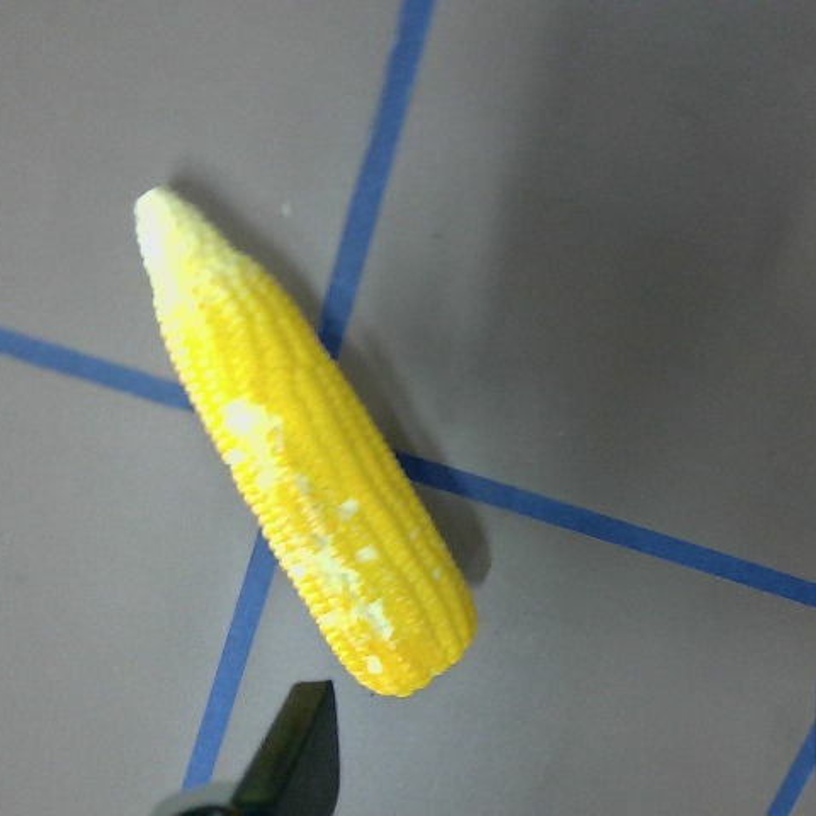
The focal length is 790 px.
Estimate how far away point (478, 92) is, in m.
0.267
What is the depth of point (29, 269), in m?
0.275
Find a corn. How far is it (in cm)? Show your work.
Location: (359, 548)
Edges: (150, 190), (433, 675)
Size in pixels = √((433 - 150)² + (675 - 190)²) = 562 px
Physical size ≈ 18.4 cm
Distance = focal length × physical size / size in pixels = 790 × 18.4 / 562 = 25.9 cm
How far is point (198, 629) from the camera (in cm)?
31.2
